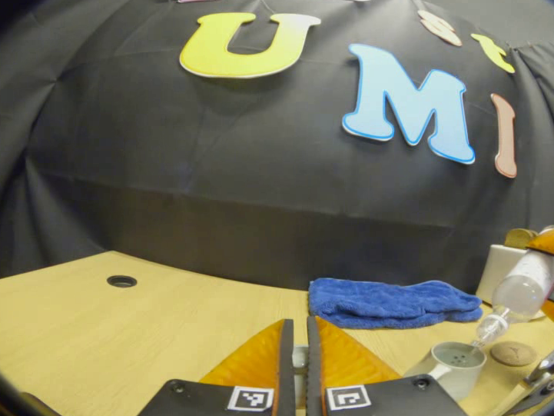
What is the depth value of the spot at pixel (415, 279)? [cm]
51.8 cm.
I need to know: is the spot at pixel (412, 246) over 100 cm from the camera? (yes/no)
No.
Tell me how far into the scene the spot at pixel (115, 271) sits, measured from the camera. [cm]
40.5 cm.
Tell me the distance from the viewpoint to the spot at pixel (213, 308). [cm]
35.6 cm.
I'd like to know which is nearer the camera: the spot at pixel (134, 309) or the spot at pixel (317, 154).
The spot at pixel (134, 309).
